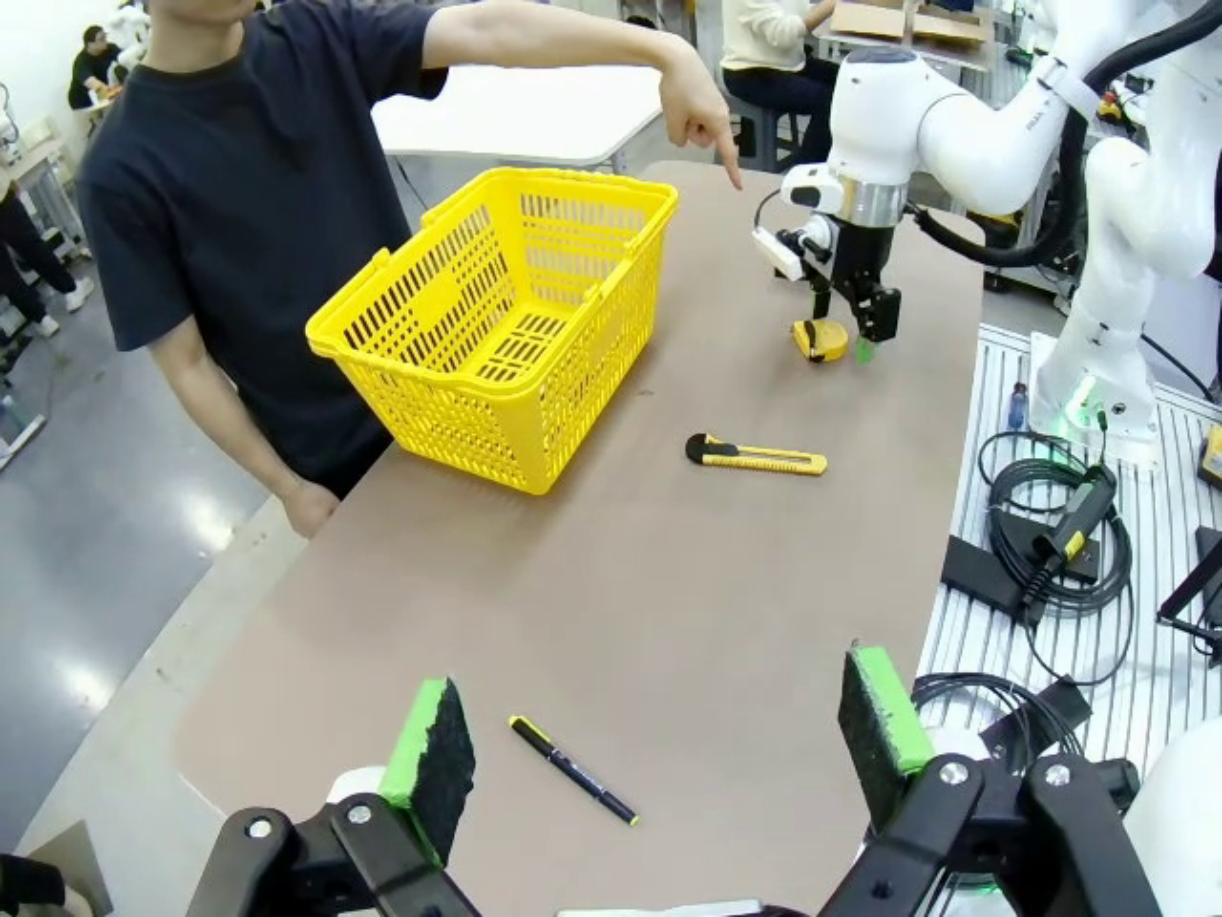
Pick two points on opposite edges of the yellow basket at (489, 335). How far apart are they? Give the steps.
Actual size ≈ 27.7 cm
Opposite edges: (415, 235), (624, 375)
Apparent size = sqrt((624 - 415)^2 + (375 - 235)^2) = 252 px
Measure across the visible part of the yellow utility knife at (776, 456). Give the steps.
Actual size ≈ 14.5 cm
Opposite edges: (686, 447), (826, 461)
Apparent size = sqrt((826 - 686)^2 + (461 - 447)^2) = 141 px
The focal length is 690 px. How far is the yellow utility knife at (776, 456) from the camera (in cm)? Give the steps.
Distance from the camera = focal length * actual size / apparent size = 690 * 14.5 / 141 = 71.0 cm
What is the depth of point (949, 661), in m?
0.68
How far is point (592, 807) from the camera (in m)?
0.49
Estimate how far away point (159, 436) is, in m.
2.19
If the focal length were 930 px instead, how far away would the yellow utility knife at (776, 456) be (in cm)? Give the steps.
Distance from the camera = focal length * actual size / apparent size = 930 * 14.5 / 141 = 95.6 cm
